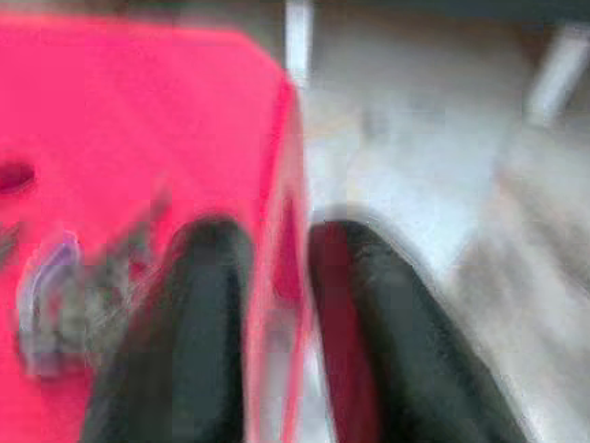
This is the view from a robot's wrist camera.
Prompt: At what distance from the camera does the keys seen at [75, 293] appear? Answer in a sentence.
Response: It's about 0.211 m away.

Prompt: At what distance from the camera does the spot at pixel [454, 233] appear? Answer in a sentence.
Response: It's about 0.789 m away.

Prompt: At what distance from the camera does the spot at pixel [559, 360] appear? Answer in a sentence.
Response: It's about 0.687 m away.

Prompt: At what distance from the camera does the spot at pixel [566, 420] appear? Answer in a sentence.
Response: It's about 0.645 m away.

